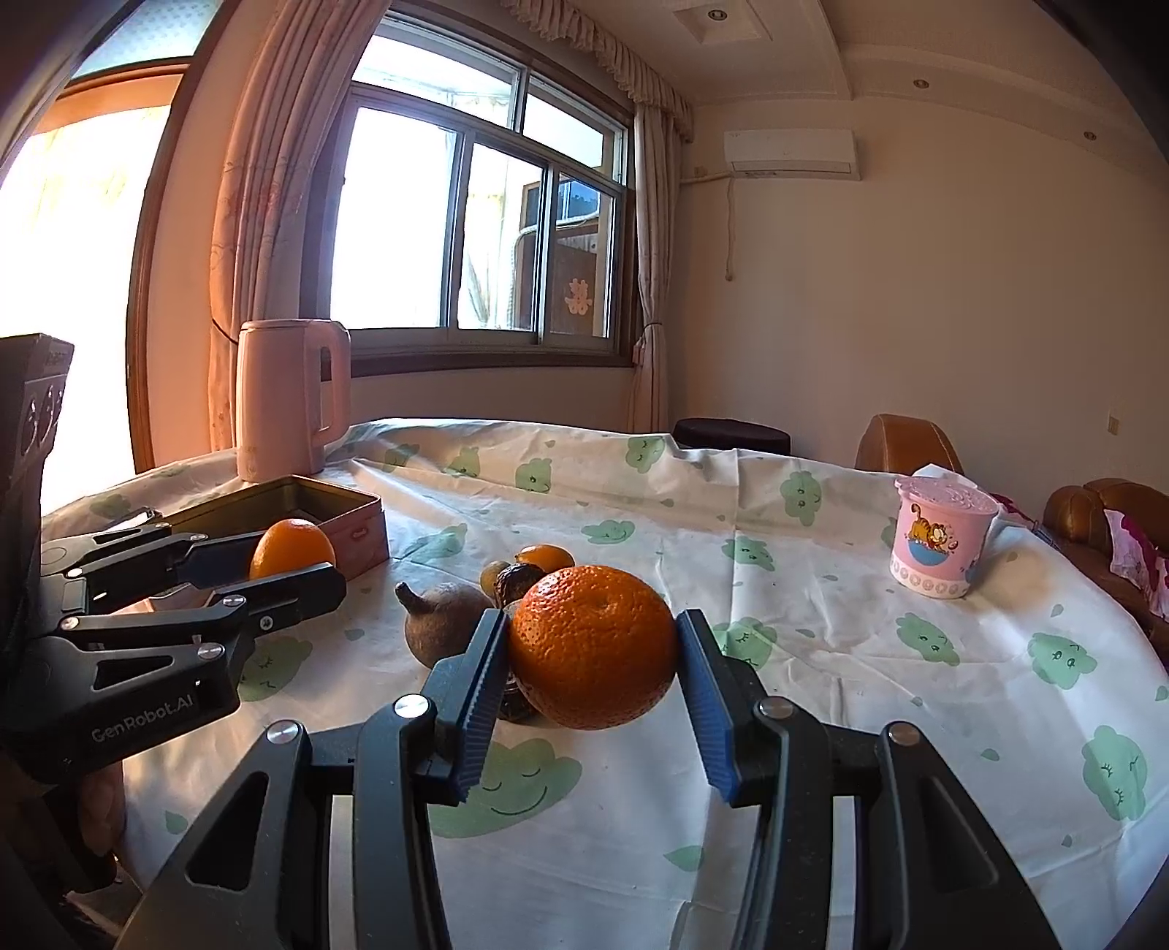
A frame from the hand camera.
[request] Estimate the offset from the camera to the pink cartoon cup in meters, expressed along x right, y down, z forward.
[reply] (0.280, 0.015, 0.274)
